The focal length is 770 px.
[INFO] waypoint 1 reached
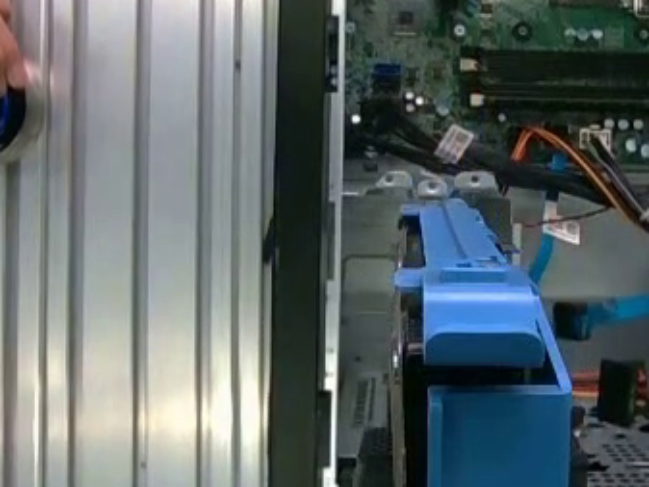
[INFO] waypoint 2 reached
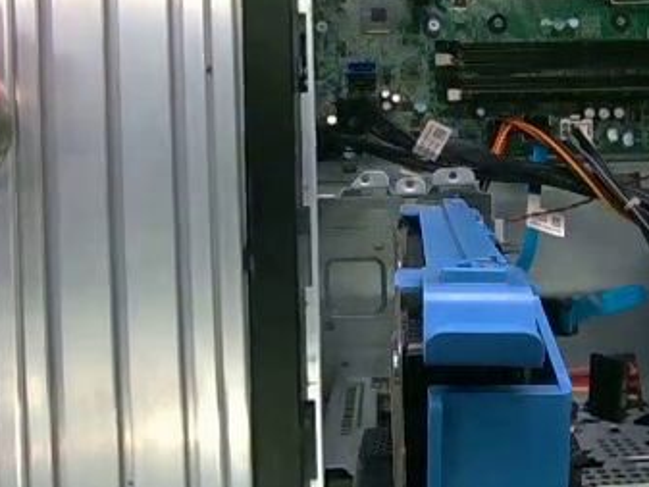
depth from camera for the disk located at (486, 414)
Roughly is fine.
I'd say 110 mm.
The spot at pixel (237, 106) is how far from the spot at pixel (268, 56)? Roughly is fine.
Straight line: 184 mm.
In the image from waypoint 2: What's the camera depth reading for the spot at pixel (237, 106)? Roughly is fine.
It's about 476 mm away.
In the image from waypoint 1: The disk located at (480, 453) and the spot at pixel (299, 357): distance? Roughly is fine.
Estimated: 203 mm.
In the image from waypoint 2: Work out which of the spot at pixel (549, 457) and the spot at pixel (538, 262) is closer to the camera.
I'd say the spot at pixel (549, 457).
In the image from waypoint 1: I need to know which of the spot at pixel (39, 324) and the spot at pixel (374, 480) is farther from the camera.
the spot at pixel (39, 324)
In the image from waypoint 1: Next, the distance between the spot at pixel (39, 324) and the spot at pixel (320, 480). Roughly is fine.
About 260 mm, straight-line.
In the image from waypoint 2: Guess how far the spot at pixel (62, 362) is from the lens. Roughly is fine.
Looks like 493 mm.
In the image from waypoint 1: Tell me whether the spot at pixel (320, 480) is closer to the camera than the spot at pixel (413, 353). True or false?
False.
